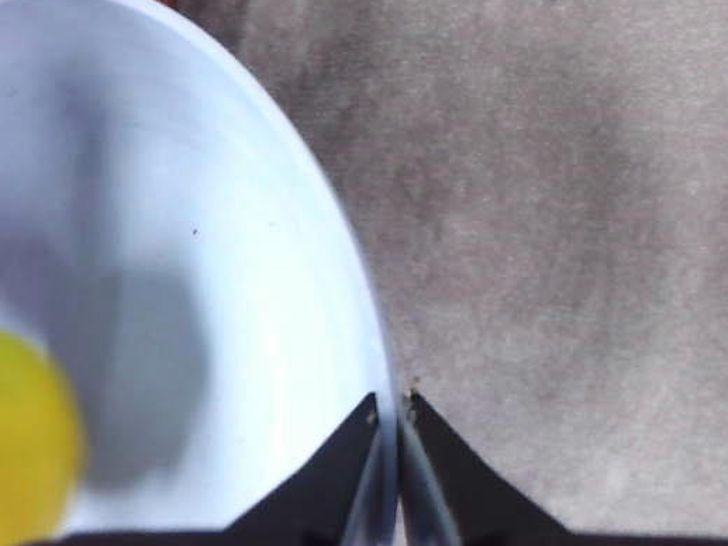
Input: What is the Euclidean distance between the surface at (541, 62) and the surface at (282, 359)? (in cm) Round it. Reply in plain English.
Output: The distance from the surface at (541, 62) to the surface at (282, 359) is 14 centimetres.
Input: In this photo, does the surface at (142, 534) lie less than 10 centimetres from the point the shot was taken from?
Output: yes
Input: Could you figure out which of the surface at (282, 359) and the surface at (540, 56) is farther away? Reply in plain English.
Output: For the surface at (282, 359) versus the surface at (540, 56), the deeper object is the surface at (540, 56).
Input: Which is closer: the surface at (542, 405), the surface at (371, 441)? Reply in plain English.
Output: In the depth comparison of the surface at (542, 405) and the surface at (371, 441), the closer one is the surface at (371, 441).
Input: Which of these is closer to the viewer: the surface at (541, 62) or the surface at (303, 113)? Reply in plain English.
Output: Between the surface at (303, 113) and the surface at (541, 62), the nearer to the camera turns out to be the surface at (541, 62).
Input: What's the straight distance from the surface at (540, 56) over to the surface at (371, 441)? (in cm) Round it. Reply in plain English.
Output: The surface at (540, 56) and the surface at (371, 441) are 17 centimetres apart.
